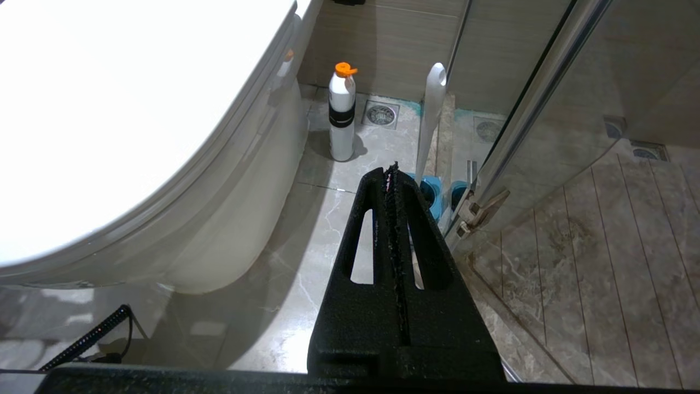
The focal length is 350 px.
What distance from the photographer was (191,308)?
27.78 inches

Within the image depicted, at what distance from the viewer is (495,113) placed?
41.8cm

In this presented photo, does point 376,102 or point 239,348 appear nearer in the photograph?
point 239,348

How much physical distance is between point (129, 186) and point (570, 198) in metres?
0.884

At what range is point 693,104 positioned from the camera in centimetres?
84.6

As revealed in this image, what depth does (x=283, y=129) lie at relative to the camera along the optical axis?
750 millimetres

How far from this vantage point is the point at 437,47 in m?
0.874

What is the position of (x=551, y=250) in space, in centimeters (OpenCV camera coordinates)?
(43.4, 11.1, 74.0)

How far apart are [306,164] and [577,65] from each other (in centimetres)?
67.9

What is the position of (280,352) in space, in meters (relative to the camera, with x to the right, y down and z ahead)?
(-0.129, 0.292, 0.665)

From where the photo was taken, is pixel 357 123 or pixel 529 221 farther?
pixel 357 123

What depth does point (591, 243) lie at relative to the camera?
75.4 cm

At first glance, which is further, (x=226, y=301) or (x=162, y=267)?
(x=226, y=301)

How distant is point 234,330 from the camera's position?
68.5 cm

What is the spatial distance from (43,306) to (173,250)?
499 millimetres

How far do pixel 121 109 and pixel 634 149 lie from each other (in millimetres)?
1168

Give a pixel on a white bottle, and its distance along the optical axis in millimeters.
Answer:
(343, 111), 754 millimeters

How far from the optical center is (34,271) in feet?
1.008
